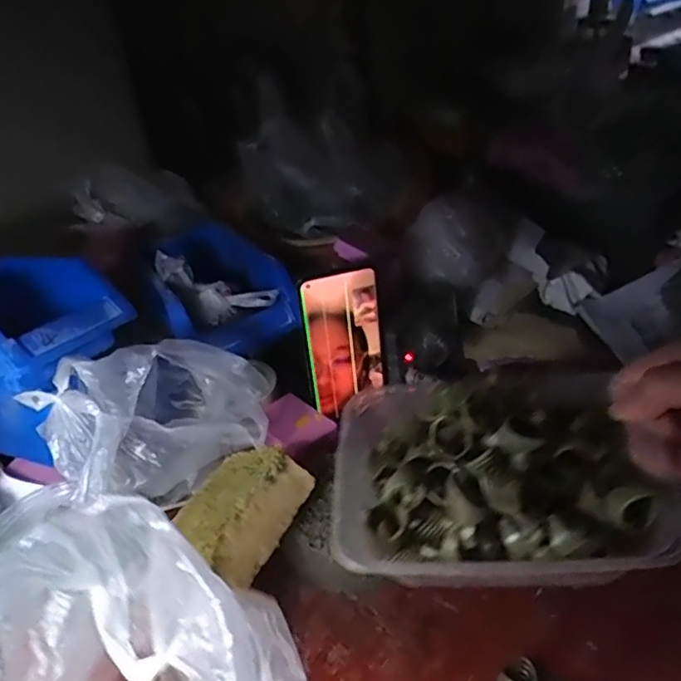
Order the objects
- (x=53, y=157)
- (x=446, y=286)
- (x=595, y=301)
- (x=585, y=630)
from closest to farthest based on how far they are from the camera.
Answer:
(x=585, y=630), (x=446, y=286), (x=595, y=301), (x=53, y=157)

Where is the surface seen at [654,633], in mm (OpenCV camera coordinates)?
(215, 200, 414)

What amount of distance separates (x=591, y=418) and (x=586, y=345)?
0.36m

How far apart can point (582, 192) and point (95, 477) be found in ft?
2.06

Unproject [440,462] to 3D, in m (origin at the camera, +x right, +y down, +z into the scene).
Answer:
(0.055, 0.067, 0.333)

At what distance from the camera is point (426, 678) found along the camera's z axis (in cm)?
39.4

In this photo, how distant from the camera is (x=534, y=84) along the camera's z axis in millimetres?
765

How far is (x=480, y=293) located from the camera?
27.26 inches

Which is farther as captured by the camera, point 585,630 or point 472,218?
point 472,218

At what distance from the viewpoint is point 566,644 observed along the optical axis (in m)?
0.40

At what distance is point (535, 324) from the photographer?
28.64 inches

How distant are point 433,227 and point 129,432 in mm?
347

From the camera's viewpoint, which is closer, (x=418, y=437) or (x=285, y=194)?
(x=418, y=437)

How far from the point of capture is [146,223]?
2.381 feet

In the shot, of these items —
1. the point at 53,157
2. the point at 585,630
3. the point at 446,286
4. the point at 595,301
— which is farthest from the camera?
the point at 53,157

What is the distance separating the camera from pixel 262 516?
424mm

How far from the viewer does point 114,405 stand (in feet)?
1.42

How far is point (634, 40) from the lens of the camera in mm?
1217

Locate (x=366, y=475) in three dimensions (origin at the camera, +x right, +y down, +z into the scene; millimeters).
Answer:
(15, 77, 346)

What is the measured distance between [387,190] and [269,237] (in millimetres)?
155

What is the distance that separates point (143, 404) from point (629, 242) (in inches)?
24.22

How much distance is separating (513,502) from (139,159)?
49.65 inches

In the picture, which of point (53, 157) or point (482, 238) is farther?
point (53, 157)
